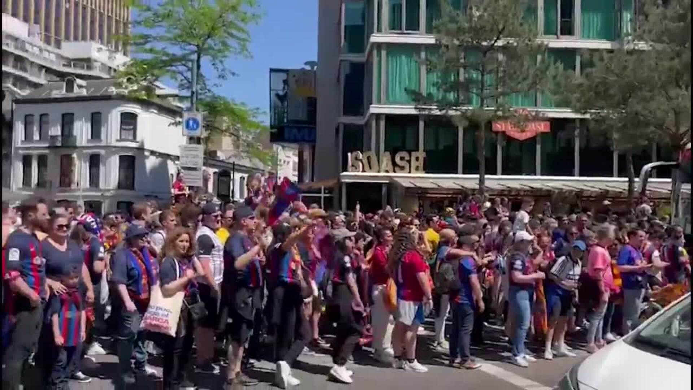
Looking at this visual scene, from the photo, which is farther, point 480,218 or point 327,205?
point 327,205

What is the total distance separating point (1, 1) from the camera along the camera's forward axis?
3.51m

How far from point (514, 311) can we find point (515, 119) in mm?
17047

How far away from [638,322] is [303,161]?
148 feet

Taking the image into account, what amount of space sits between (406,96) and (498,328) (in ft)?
77.1

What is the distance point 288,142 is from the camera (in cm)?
4491

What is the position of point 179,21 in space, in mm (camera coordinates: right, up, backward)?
(-5443, 5655, -26281)

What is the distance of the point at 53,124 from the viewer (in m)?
18.0

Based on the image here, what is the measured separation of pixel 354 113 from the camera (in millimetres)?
39688

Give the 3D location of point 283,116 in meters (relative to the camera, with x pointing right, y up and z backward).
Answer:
(-3.56, 4.42, -45.72)

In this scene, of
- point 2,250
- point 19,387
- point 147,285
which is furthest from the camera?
point 147,285

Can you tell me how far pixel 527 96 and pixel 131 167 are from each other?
1418 cm

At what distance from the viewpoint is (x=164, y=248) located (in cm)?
701

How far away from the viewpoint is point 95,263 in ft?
28.4

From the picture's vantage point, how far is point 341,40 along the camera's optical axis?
1585 inches

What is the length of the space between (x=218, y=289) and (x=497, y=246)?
5336 mm

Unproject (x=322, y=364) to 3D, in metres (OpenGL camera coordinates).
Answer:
(-0.29, -2.00, -9.53)

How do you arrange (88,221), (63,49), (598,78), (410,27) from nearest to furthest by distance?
(88,221)
(598,78)
(410,27)
(63,49)

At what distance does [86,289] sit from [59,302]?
750mm

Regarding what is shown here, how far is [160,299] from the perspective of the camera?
688cm

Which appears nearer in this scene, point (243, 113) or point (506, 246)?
point (506, 246)

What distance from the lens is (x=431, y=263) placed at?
11938mm
